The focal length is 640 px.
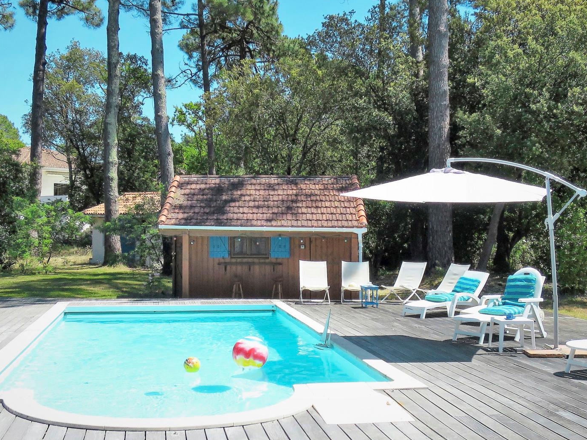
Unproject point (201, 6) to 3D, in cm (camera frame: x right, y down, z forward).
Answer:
(-387, -907, 2678)

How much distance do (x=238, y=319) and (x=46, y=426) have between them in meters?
7.55

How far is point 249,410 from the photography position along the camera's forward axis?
641 cm

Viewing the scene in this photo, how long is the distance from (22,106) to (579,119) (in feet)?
109

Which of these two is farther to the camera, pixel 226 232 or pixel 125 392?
pixel 226 232

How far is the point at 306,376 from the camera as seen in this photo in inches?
333

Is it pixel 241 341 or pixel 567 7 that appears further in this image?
pixel 567 7

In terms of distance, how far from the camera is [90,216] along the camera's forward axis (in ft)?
88.8

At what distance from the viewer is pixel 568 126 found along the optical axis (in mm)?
14001

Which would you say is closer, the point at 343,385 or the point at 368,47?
the point at 343,385

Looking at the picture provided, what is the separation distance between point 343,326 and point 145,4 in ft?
68.0

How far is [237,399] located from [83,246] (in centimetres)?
2763

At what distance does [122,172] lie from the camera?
119 feet

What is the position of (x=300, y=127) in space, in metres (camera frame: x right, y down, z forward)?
(0.23, -3.22, 21.92)

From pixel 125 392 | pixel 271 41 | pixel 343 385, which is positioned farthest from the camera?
pixel 271 41

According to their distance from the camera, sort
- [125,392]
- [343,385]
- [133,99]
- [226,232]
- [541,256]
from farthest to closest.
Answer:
1. [133,99]
2. [541,256]
3. [226,232]
4. [125,392]
5. [343,385]

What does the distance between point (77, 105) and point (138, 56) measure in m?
4.22

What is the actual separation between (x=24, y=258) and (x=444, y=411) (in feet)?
60.4

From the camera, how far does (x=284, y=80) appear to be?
2132 cm

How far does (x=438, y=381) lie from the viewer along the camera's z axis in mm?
6747

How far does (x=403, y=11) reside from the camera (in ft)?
67.5

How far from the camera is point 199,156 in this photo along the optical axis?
3146 centimetres

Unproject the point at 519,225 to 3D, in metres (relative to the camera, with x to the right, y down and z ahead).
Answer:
(6.76, 0.18, 18.80)
